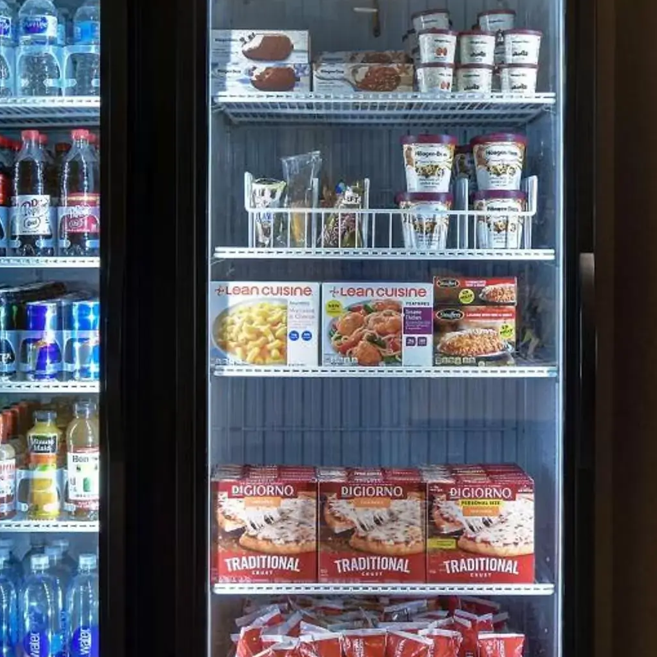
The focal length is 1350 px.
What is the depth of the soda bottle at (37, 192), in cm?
258.8
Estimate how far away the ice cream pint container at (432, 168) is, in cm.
262.3
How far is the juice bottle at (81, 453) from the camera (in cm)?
262.3
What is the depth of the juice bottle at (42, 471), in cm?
263.1
